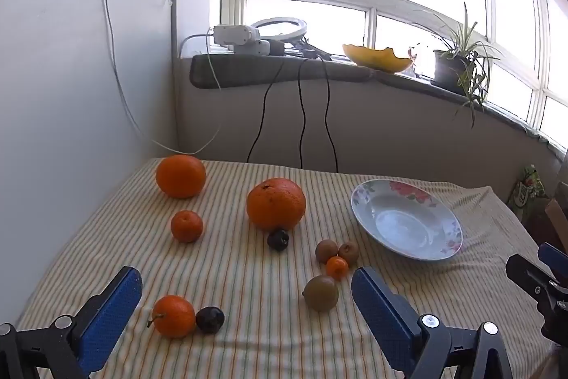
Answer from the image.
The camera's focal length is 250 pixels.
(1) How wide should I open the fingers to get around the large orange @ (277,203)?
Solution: 7.2 cm.
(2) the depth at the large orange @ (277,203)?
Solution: 28.2 cm.
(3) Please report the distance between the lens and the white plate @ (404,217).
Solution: 31.5 cm.
